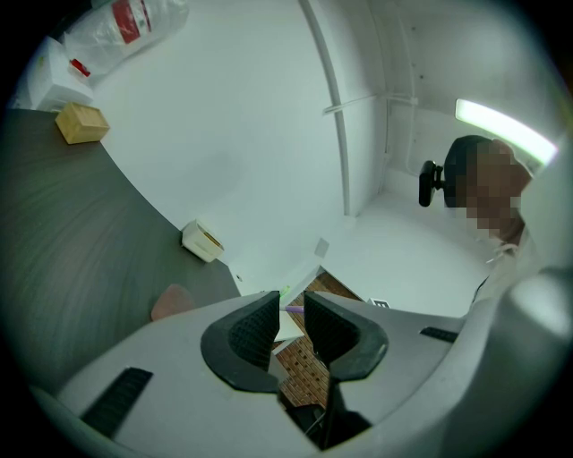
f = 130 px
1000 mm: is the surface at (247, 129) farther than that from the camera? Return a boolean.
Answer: False
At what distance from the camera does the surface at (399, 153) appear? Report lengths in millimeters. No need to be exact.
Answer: 1294
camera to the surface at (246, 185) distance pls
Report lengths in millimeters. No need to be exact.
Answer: 725
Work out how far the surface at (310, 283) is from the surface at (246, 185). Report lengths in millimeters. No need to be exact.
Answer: 1253
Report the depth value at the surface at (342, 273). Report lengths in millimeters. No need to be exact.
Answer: 1321
